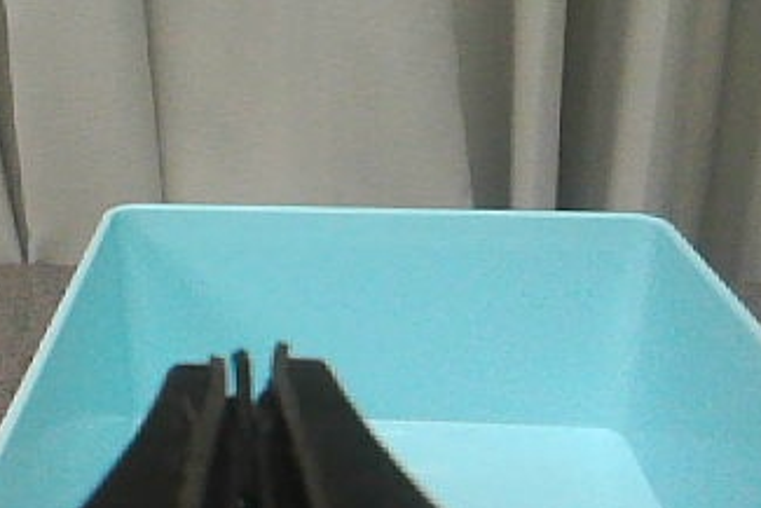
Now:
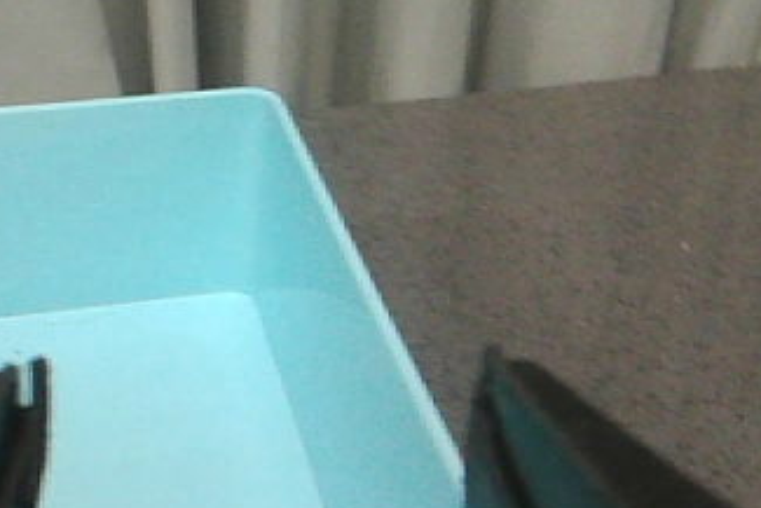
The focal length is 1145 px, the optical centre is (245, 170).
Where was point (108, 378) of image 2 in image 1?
[472, 487]
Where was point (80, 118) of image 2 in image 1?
[464, 225]
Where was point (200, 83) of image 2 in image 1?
hidden
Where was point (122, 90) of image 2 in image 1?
hidden
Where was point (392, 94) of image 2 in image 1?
out of view
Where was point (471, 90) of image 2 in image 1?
out of view
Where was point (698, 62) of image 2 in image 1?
out of view
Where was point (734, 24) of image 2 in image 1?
out of view
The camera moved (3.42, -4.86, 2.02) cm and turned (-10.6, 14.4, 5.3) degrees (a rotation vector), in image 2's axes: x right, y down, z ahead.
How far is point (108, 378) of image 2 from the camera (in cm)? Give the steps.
Same point in image 1: (472, 487)
Lens distortion: small
Corrected for the turn = (472, 487) rotated by (10.6, -14.4, -5.3) degrees = (196, 255)
Disparity in y = 255 − 378 = -123 px
Pixels from centre = 255 − 170 = 85 px
Depth = (focal length × move down − pixels from centre × move ahead) / disparity = (1145 × (-4.86) − 85 × 2.02) / (-123) = (-5564.7 − 171.7) / (-123) = -5736.4 / (-123) = 46.6 cm
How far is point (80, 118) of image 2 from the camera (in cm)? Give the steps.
Same point in image 1: (464, 225)
Lens distortion: small
Corrected for the turn = (464, 225) rotated by (10.6, -14.4, -5.3) degrees = (168, 5)
Disparity in y = 5 − 118 = -113 px
Pixels from centre = 5 − 170 = -165 px
Depth = (focal length × move down − pixels from centre × move ahead) / disparity = (1145 × (-4.86) − (-165) × 2.02) / (-113) = (-5564.7 − (-333.3)) / (-113) = -5231.4 / (-113) = 46.3 cm
